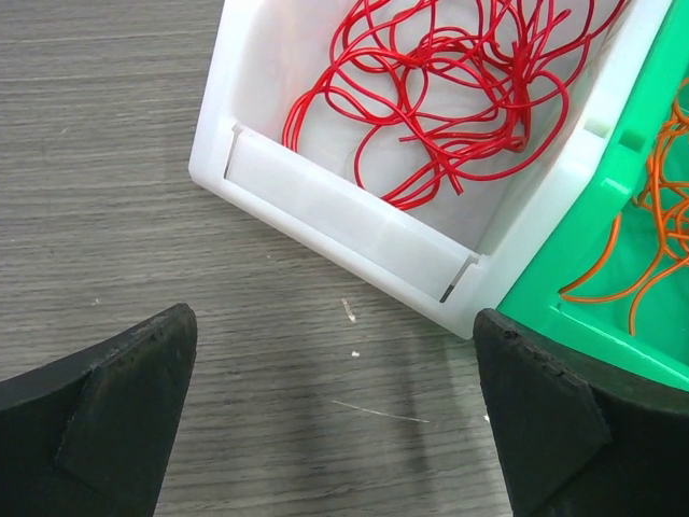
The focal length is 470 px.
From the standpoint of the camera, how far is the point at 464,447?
0.172 m

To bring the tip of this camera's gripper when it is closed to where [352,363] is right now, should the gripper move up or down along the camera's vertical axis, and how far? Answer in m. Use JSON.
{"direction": "down", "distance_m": 0.022}

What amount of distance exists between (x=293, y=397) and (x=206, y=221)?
8.4cm

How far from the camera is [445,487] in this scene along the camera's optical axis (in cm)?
16.6

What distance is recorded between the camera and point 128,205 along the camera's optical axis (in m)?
0.202

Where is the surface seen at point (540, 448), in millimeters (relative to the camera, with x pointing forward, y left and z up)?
(101, -43, -41)

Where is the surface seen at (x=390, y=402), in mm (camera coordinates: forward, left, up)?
(176, -17, -55)

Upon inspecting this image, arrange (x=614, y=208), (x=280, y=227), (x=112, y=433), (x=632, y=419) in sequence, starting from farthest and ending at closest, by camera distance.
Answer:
1. (x=280, y=227)
2. (x=614, y=208)
3. (x=112, y=433)
4. (x=632, y=419)

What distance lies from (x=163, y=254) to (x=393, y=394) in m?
0.110

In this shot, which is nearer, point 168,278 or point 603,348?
point 603,348

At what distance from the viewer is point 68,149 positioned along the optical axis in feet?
0.691

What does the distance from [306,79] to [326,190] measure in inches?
3.14

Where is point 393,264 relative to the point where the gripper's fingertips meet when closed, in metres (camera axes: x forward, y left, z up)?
(0.011, -0.020, 0.017)

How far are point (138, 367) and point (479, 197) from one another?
0.524ft

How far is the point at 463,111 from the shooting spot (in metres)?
0.229

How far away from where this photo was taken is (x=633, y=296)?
0.633 feet

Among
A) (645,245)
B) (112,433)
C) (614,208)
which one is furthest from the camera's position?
(645,245)

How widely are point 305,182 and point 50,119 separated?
0.142 meters

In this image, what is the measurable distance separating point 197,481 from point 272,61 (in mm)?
158

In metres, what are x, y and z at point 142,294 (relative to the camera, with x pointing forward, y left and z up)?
(0.187, 0.082, -0.015)

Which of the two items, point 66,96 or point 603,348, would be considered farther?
point 66,96

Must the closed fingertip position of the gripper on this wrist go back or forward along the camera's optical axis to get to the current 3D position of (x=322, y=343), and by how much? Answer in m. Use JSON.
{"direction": "forward", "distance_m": 0.034}

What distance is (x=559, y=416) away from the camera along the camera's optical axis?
9.2 cm

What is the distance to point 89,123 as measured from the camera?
217mm

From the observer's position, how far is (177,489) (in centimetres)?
16.2

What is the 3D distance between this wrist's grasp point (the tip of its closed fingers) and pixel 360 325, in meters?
0.039
